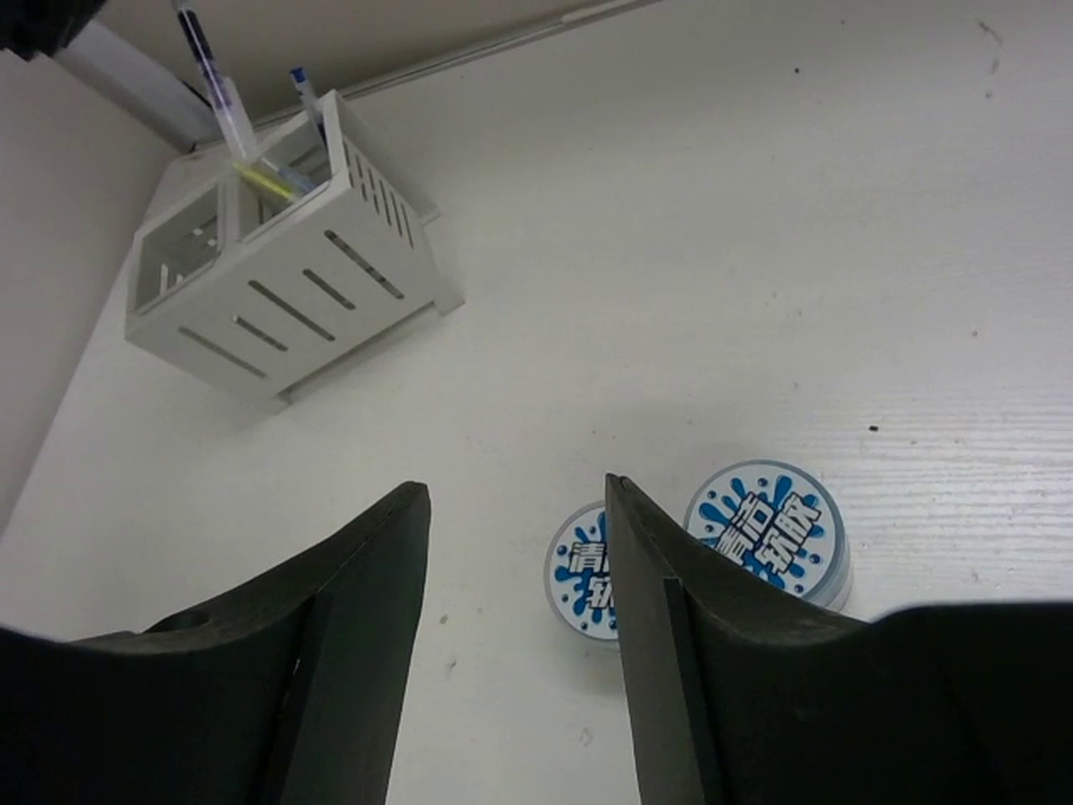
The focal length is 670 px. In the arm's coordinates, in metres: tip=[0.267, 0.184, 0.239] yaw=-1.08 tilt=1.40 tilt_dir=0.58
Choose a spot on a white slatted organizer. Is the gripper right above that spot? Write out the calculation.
White slatted organizer: pixel (247, 294)
Spot straight below the gripper: (729, 642)
Error right in the picture ≈ -0.254 m
Error up in the picture ≈ 0.217 m
Picture right, in the arm's axes = (cos(yaw), sin(yaw)) = (cos(-1.08), sin(-1.08)) = (0.471, -0.882)
Picture up, in the arm's axes = (-sin(yaw), cos(yaw)) = (0.882, 0.471)
Move = error right * picture right + error up * picture up = -0.254 * (0.471, -0.882) + 0.217 * (0.882, 0.471) = (0.072, 0.326) m
New position = tip + move = (0.267, 0.184) + (0.072, 0.326) = (0.339, 0.510) m
Distance to move = sqrt(0.072^2 + 0.326^2) = 0.334 m
Lined up (within 0.02 m)? 0.334 >= 0.02, so no
